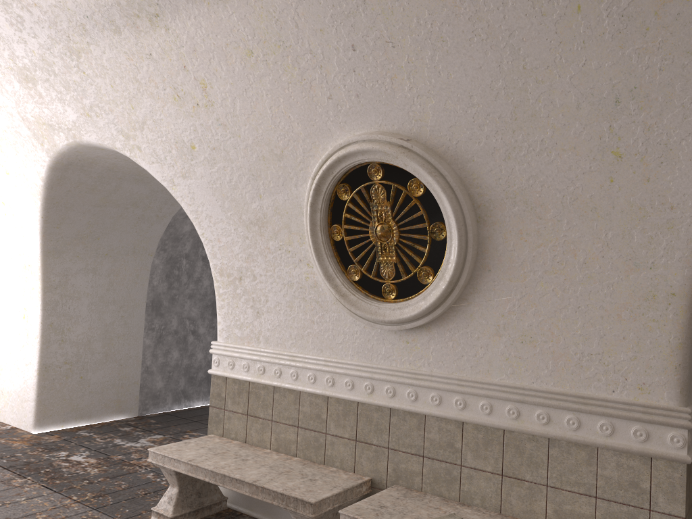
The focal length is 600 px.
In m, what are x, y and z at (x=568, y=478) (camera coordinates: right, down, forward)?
(1.17, 1.16, 3.16)

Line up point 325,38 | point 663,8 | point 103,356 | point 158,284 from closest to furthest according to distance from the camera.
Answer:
point 663,8 → point 325,38 → point 103,356 → point 158,284

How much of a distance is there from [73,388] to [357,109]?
500cm

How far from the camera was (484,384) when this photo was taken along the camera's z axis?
3.46 metres

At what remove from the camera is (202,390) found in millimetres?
8203

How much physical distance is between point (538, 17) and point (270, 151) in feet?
6.41

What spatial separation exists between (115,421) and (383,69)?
5.59 m

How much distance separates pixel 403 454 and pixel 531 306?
125cm

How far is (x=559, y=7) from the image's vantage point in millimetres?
2695

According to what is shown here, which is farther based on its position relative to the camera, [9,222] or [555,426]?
[9,222]

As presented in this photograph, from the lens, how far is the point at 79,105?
4891 mm

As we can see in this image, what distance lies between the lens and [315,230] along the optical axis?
157 inches

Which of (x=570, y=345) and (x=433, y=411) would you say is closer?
(x=570, y=345)

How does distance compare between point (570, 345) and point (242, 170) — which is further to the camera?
point (242, 170)

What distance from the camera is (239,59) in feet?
12.4

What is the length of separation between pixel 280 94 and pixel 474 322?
6.08ft

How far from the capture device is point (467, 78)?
3099 mm

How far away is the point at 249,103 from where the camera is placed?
13.0 ft

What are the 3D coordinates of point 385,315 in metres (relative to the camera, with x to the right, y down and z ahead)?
(0.25, 0.35, 3.76)

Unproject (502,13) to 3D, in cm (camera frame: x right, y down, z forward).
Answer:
(74, -116, 283)

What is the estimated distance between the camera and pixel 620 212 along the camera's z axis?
2.95 m

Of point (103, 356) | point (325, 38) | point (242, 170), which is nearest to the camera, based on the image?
point (325, 38)

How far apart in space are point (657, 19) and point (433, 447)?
254cm
